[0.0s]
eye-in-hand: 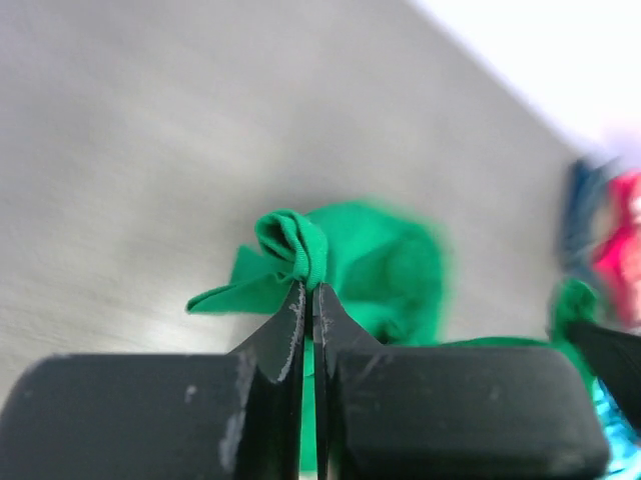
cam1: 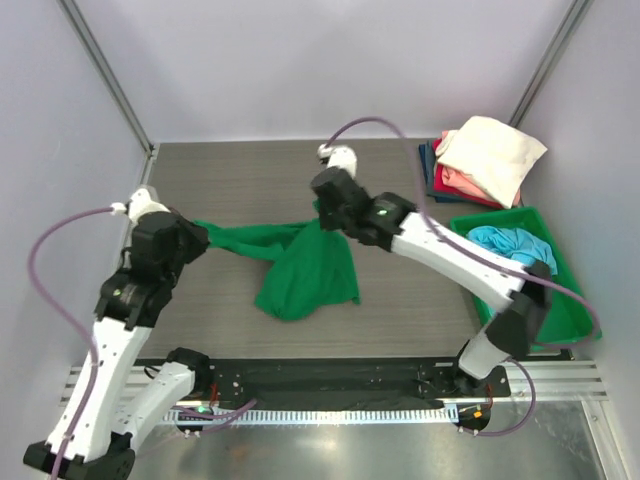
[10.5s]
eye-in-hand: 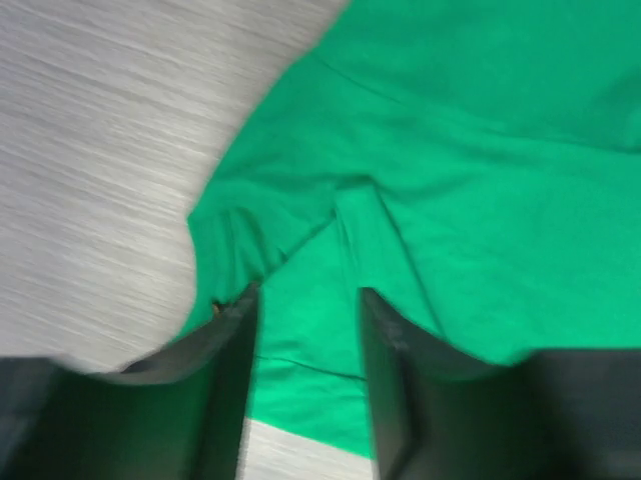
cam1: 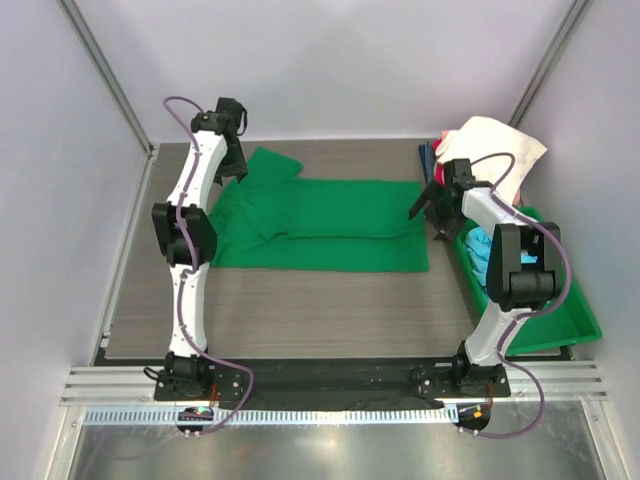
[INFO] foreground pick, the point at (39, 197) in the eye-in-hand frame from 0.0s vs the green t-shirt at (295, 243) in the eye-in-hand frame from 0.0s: green t-shirt at (295, 243) in the eye-in-hand frame from 0.0s
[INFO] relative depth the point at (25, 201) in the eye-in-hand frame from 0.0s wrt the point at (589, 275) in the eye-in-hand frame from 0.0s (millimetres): -322
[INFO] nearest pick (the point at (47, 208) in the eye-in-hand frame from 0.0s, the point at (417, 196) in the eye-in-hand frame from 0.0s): point at (47, 208) in the eye-in-hand frame from 0.0s
